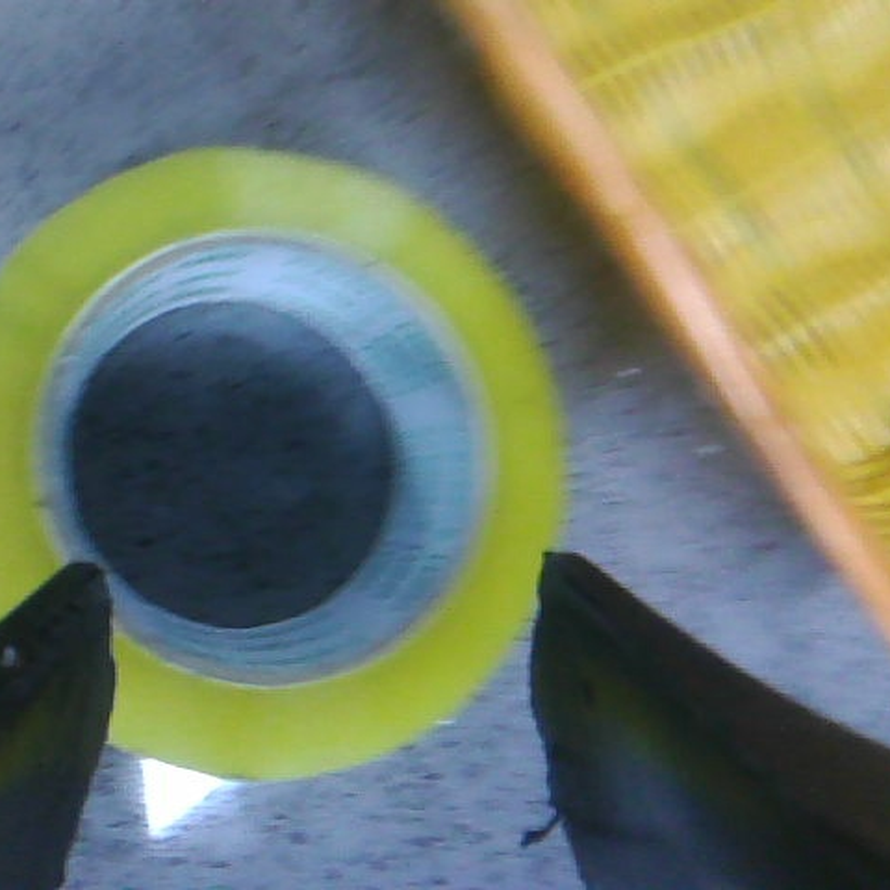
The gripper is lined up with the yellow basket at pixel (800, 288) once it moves 119 millimetres to the right and 20 millimetres up.
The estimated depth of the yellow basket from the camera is 226 millimetres.
